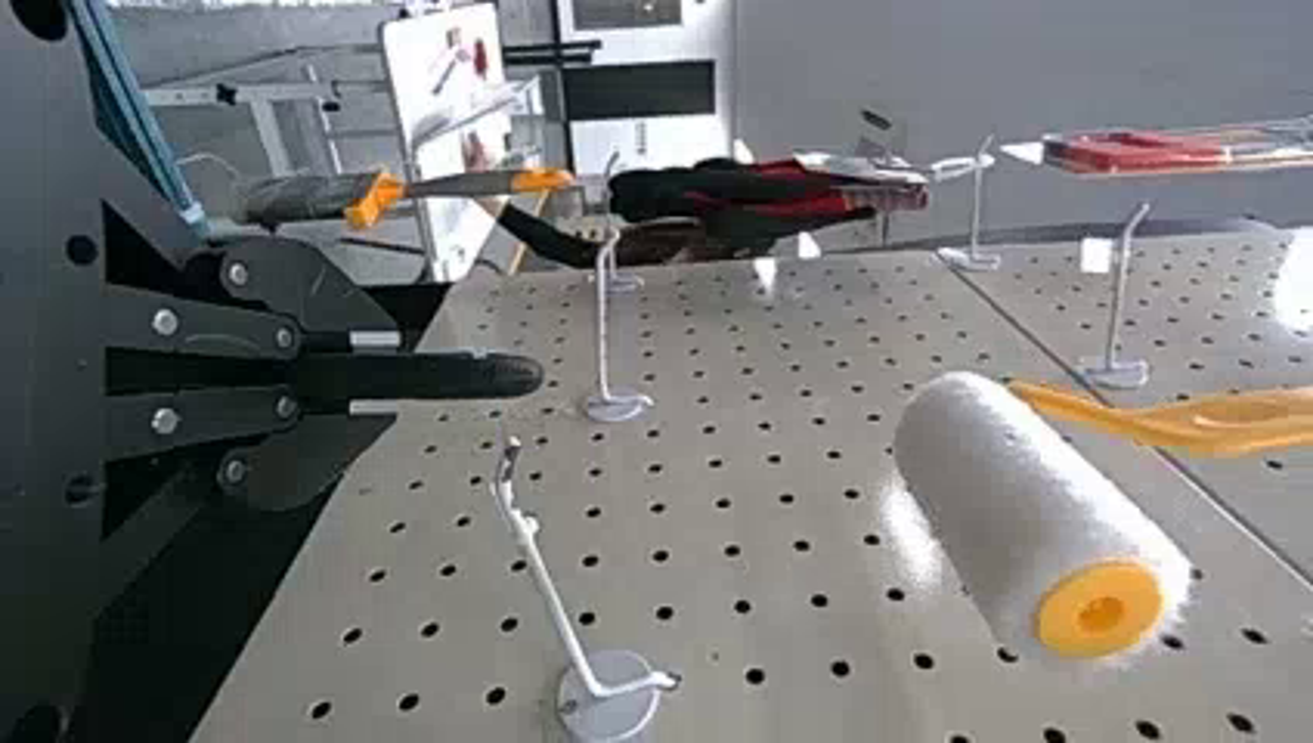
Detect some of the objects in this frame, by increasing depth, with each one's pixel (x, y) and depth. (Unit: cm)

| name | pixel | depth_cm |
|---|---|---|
| white paint roller | [1051, 552] | 14.2 |
| white metal hook | [524, 530] | 18.8 |
| white metal hook | [608, 404] | 37.3 |
| white metal hook | [1110, 369] | 37.7 |
| orange and gray tool | [357, 199] | 46.3 |
| red tool | [1110, 150] | 47.8 |
| white metal hook | [970, 261] | 53.0 |
| whiteboard | [444, 72] | 159.9 |

